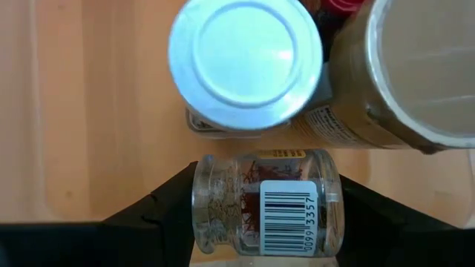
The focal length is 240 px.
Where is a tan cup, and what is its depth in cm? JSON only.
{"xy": [415, 74], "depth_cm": 7.2}
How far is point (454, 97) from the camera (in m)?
0.072
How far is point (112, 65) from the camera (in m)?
0.176
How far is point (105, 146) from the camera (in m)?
0.173
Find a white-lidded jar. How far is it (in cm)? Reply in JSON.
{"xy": [245, 63], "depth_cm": 7.1}
